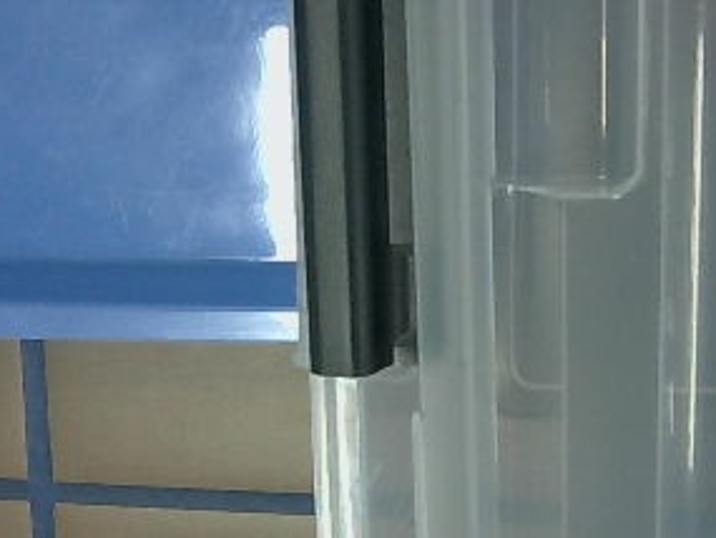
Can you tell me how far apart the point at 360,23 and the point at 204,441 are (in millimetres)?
269

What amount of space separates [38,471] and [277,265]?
141mm

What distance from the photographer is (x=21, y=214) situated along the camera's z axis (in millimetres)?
478

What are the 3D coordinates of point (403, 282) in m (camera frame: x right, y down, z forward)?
(0.011, 0.003, 0.281)

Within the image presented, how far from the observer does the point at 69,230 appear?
1.565 ft

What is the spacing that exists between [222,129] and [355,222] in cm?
19.3

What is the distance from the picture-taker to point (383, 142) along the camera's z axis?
27.2 cm

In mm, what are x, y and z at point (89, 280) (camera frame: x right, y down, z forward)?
(-105, 4, 471)

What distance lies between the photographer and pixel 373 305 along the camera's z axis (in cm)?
28.1

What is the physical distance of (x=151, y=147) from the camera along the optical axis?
463mm

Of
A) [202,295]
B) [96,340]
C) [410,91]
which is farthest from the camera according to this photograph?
[96,340]

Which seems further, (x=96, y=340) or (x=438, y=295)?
(x=96, y=340)

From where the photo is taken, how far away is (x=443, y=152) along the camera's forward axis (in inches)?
10.63

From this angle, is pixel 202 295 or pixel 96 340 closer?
pixel 202 295

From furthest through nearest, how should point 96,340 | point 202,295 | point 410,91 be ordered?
point 96,340, point 202,295, point 410,91

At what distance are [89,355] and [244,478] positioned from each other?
0.08m

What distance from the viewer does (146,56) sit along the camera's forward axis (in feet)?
1.49

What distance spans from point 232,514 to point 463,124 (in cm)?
28.0

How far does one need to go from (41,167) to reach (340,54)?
23.9cm

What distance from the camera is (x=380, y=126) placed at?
10.65 inches

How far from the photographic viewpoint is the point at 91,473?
50.4 centimetres

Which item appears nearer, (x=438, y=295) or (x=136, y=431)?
(x=438, y=295)

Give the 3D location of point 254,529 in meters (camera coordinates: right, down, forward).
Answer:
(-0.043, 0.110, 0.499)
